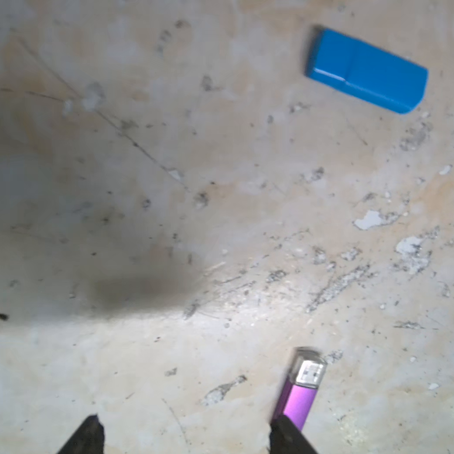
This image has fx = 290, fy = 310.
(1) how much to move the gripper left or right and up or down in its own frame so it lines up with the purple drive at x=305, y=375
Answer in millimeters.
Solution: Right: 59 millimeters and down: 36 millimeters.
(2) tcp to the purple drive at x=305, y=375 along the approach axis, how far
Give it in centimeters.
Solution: 5.4 centimeters.
